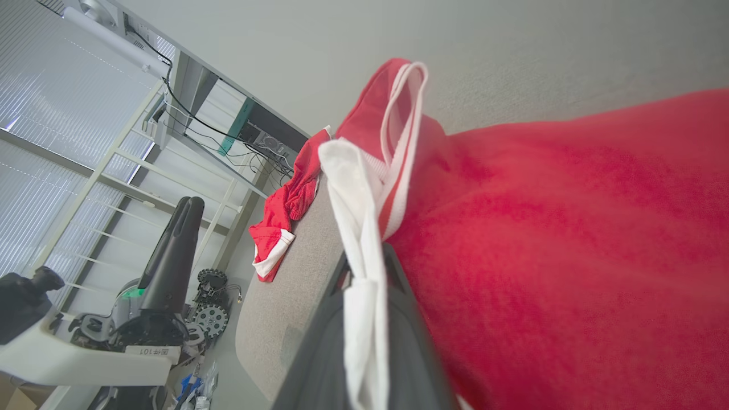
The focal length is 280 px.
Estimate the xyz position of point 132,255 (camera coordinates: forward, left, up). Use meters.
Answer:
(2.173, 1.815, -0.222)

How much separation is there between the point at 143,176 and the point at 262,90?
196.8 cm

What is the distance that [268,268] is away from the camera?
428 millimetres

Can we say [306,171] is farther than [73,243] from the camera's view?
No

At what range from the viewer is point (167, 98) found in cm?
111.7

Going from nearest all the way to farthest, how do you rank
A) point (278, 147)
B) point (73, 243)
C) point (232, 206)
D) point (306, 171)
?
point (306, 171), point (278, 147), point (73, 243), point (232, 206)

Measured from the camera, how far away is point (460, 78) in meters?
0.276

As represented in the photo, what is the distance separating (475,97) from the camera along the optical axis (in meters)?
0.240

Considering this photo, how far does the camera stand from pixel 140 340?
0.564 ft

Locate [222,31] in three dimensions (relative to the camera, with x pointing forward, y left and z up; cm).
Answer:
(74.2, 37.9, 52.8)

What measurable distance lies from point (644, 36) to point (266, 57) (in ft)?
2.805

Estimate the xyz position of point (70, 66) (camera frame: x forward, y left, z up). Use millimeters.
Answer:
(1958, 2170, 1185)

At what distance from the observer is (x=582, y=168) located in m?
0.142

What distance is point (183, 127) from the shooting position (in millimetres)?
1472

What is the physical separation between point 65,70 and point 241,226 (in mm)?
1687

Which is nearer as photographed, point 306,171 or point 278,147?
point 306,171

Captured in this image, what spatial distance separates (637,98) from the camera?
0.444ft

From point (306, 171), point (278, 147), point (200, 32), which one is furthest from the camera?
point (278, 147)

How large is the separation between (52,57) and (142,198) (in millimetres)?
1155

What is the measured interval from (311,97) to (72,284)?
2.319m

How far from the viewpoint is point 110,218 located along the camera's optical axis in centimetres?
209.9

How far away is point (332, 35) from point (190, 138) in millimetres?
1330

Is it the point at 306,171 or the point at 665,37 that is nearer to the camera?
the point at 665,37
